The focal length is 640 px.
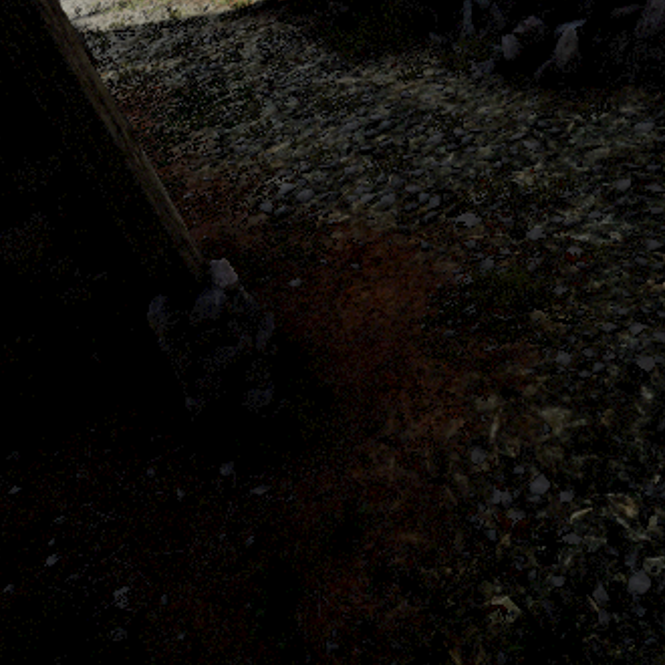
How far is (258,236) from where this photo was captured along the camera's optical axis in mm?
7294

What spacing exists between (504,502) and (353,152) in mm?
5294

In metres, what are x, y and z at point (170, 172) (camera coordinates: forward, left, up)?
(9.07, 2.31, 2.32)

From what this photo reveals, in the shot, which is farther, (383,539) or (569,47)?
(569,47)

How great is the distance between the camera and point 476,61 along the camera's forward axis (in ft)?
29.5

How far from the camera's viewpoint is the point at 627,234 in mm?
5664

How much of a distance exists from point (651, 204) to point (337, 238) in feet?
10.2

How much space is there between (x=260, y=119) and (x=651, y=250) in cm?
634

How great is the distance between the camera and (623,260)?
5452mm

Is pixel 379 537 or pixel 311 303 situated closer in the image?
pixel 379 537

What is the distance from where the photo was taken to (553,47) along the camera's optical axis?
27.4 ft

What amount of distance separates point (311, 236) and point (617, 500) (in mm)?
4125

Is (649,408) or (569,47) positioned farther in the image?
(569,47)

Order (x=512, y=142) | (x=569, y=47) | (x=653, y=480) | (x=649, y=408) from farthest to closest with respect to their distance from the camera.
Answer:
(x=569, y=47), (x=512, y=142), (x=649, y=408), (x=653, y=480)

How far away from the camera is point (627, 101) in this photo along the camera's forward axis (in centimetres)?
726

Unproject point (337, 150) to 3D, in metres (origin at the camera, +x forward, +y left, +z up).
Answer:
(8.20, -0.07, 2.41)

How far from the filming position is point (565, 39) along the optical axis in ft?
26.1

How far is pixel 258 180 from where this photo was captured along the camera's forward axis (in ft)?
27.1

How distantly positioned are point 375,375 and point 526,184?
267cm

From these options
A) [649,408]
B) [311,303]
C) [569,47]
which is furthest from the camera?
[569,47]

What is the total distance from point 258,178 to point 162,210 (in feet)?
14.0

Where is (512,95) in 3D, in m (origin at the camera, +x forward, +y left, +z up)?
(8.14, -2.40, 3.16)

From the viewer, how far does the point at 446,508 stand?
14.2 feet
